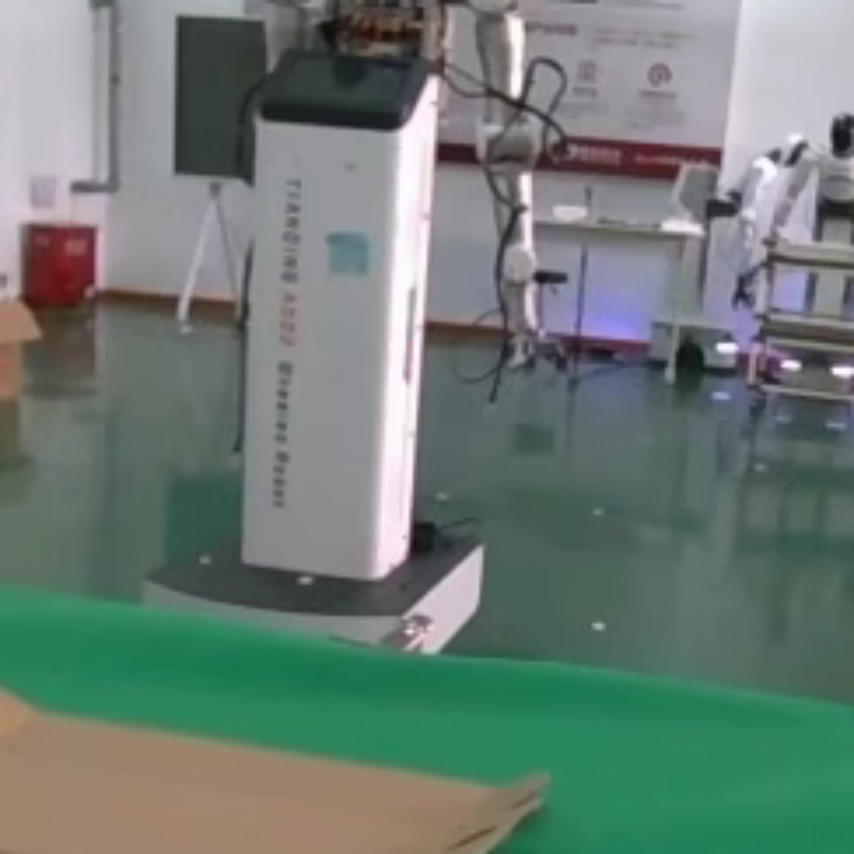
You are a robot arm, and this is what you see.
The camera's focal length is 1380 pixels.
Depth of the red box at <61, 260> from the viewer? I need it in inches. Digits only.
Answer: 263.9
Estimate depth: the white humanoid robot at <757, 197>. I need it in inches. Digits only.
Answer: 241.0
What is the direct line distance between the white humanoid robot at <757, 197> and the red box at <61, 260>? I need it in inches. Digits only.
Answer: 133.1
